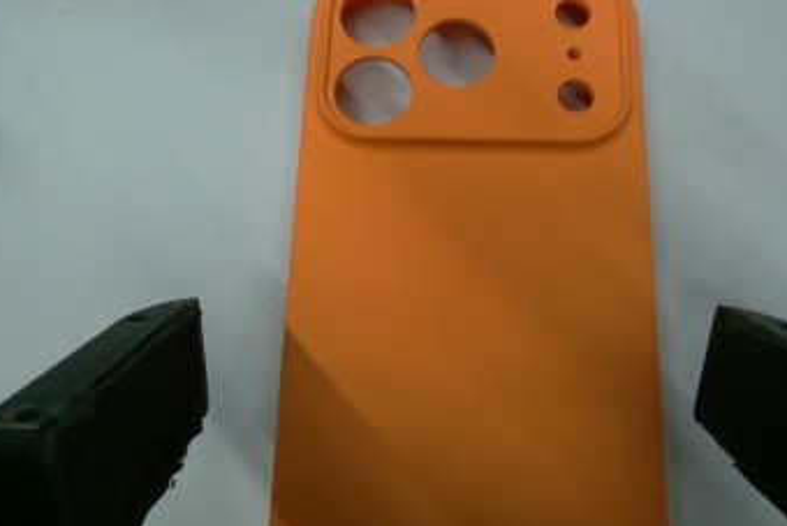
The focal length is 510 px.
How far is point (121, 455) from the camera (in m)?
0.063
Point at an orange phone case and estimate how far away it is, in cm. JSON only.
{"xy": [471, 323], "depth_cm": 9.9}
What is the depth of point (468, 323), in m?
0.099
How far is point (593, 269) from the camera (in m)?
0.100
